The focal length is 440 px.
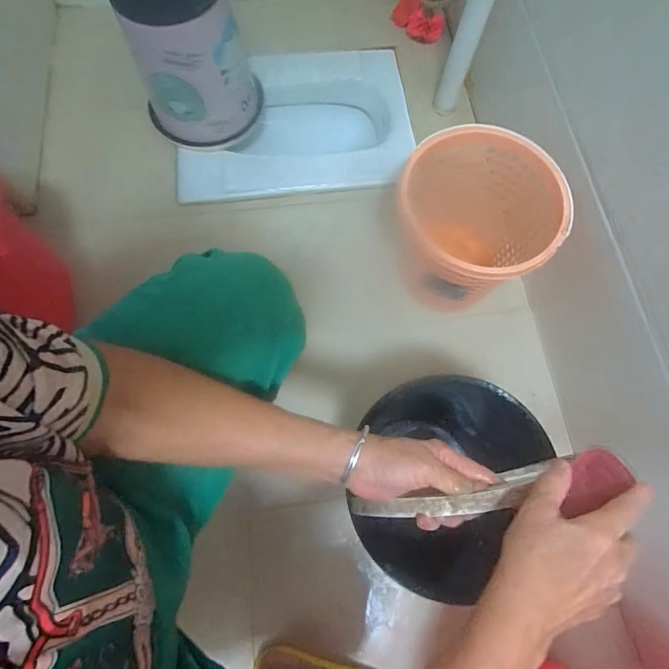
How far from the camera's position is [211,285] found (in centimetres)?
38.6

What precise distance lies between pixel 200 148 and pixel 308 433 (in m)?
0.855

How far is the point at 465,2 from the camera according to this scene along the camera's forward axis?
32.78 inches

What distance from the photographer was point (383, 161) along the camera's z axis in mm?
1002

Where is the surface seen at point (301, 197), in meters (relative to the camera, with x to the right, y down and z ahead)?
(-0.072, -0.312, 0.977)

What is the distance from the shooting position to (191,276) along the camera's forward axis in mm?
397

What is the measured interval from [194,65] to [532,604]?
965 millimetres

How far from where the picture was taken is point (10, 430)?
0.822 feet

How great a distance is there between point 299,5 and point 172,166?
2.169ft

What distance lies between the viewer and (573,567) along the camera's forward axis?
29.8 centimetres

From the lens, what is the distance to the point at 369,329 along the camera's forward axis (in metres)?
0.854

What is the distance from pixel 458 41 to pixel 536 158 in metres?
0.425

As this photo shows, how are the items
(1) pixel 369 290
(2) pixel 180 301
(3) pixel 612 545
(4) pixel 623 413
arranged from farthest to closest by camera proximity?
(1) pixel 369 290 > (4) pixel 623 413 > (2) pixel 180 301 > (3) pixel 612 545

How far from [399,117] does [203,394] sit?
40.86 inches

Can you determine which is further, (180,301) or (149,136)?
(149,136)

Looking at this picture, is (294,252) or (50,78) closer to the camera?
(294,252)

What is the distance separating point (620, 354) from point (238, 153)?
0.889 meters

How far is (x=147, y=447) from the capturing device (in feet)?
1.133

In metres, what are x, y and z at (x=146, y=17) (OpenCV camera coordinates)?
(-0.335, -0.569, 0.765)

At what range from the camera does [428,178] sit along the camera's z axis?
0.821 metres

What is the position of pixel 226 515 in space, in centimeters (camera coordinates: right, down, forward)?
(-18.1, 30.1, 76.5)

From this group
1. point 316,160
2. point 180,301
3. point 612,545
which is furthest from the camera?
point 316,160
